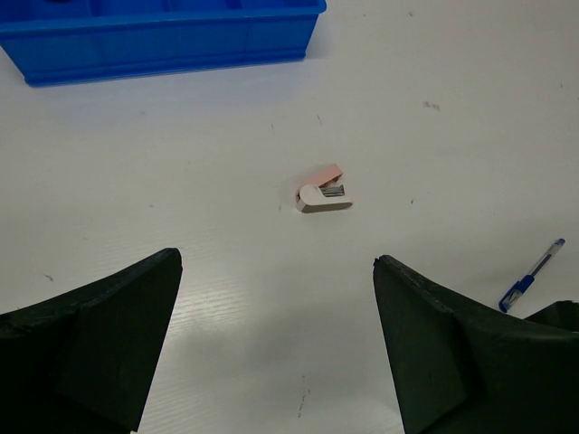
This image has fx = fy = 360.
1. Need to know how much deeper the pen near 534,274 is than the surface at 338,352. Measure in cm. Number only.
7.7
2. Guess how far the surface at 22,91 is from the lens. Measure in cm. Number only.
38.7
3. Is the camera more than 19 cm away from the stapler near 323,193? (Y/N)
Y
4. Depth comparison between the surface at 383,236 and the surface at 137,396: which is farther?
surface at 383,236
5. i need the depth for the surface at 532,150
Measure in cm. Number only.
52.5
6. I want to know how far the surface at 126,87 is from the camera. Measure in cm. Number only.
41.5
